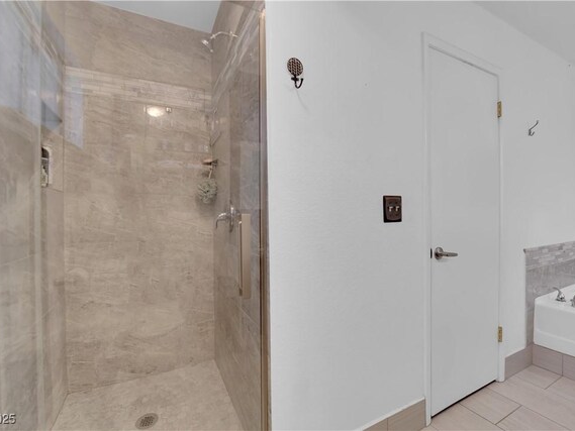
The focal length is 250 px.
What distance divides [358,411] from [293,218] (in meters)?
1.01

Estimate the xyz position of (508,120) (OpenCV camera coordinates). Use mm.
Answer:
(1584, -682, 1857)

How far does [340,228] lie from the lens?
1191 millimetres

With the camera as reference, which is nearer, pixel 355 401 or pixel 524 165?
pixel 355 401

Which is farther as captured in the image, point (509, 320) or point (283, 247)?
point (509, 320)

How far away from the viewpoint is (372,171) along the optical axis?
1276mm

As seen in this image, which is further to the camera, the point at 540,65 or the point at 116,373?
the point at 540,65

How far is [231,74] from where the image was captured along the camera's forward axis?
1.40 metres

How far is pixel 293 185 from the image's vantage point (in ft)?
3.53

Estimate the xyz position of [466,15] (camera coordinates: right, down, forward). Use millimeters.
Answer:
(1128, -1265, 1630)

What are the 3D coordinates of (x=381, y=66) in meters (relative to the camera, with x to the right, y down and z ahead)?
(0.48, -0.76, 1.30)

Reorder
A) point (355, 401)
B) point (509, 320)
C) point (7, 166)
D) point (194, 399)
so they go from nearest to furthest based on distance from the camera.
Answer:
point (7, 166) < point (355, 401) < point (194, 399) < point (509, 320)

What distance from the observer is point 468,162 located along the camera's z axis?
1634 mm

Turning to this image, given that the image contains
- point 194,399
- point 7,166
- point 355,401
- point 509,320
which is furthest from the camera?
point 509,320

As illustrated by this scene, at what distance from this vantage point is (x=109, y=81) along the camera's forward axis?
1543mm

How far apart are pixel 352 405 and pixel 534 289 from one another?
1888 millimetres

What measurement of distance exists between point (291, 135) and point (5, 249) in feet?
4.04

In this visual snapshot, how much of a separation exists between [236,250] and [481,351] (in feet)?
5.78

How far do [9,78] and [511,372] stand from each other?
3410 mm

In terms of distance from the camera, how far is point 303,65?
1.10m

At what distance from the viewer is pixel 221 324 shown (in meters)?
1.63

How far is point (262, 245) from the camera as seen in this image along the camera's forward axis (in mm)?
1071

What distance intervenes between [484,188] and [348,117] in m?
1.17
